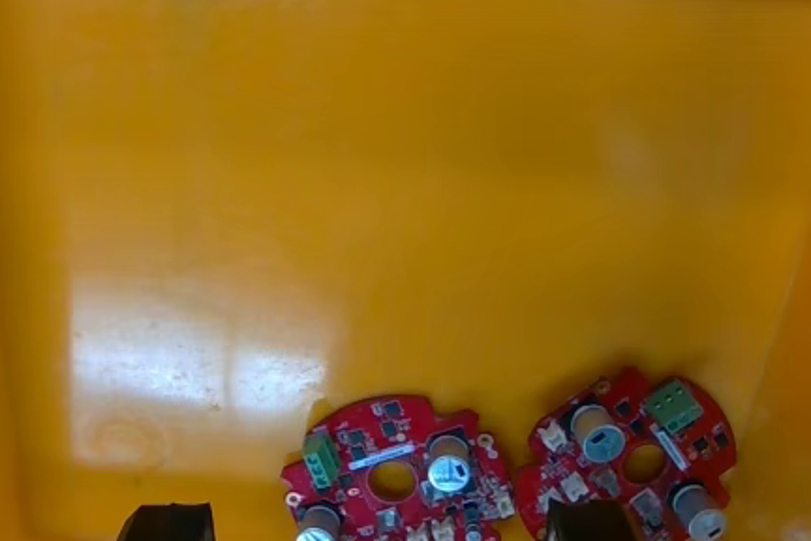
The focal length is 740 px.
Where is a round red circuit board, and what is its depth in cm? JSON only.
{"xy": [423, 536], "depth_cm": 30.1}
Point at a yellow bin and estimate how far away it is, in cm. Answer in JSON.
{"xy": [291, 14], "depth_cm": 24.2}
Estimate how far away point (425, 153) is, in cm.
25.8
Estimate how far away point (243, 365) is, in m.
0.291
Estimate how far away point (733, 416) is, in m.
0.294
